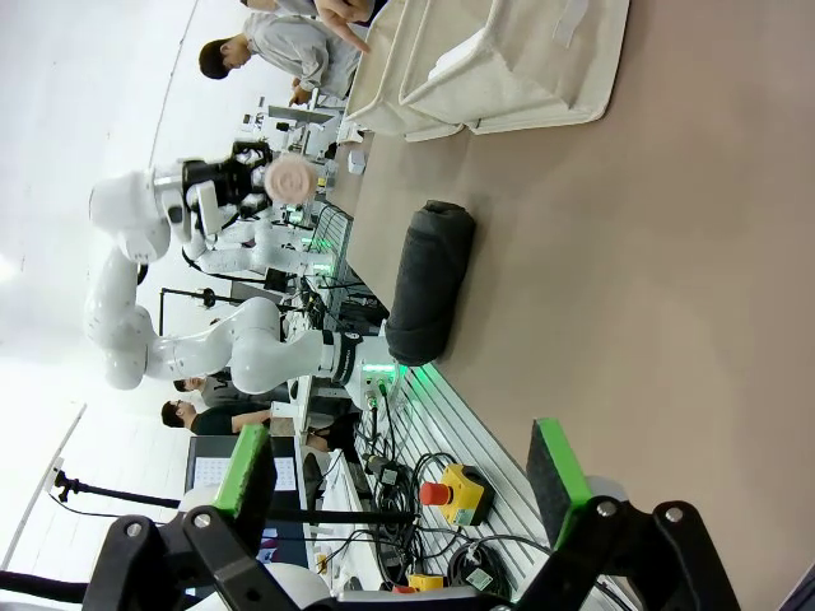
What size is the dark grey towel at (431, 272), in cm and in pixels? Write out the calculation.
True span ≈ 20.7 cm
Edge pixels: (411, 366), (446, 204)
Apparent span = √((446 − 411)² + (366 − 204)²) = 166 px
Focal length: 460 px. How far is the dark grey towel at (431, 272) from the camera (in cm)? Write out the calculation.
Distance from the camera = focal length × true span ÷ apparent span = 460 × 20.7 ÷ 166 = 57.4 cm
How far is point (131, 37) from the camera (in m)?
3.74
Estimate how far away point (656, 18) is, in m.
0.30
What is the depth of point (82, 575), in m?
2.09
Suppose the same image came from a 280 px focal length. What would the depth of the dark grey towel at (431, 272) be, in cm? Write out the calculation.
Distance from the camera = focal length × true span ÷ apparent span = 280 × 20.7 ÷ 166 = 34.9 cm
